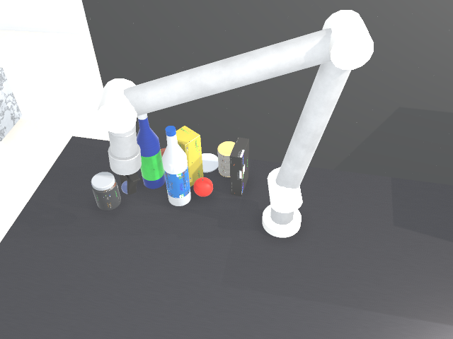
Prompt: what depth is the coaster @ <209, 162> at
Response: Maybe 1.68 meters.

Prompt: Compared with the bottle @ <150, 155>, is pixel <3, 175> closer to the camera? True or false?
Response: False.

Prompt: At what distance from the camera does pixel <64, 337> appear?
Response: It's about 1.23 meters away.

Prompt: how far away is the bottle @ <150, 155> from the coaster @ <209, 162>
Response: Approximately 0.27 meters.

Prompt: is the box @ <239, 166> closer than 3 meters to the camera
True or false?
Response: True.

